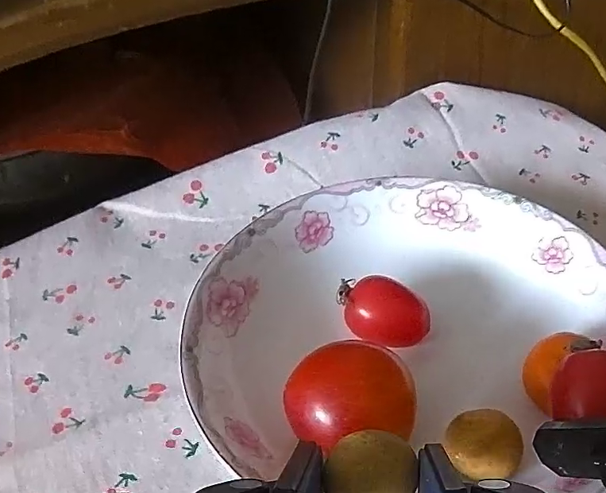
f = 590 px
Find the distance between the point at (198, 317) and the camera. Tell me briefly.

Somewhere near 22.3 cm.

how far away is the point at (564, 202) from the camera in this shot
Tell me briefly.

Roughly 31.6 cm from the viewpoint.

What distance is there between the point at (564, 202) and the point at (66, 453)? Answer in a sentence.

I get 28.6 cm.

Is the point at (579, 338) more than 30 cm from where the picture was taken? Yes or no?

no

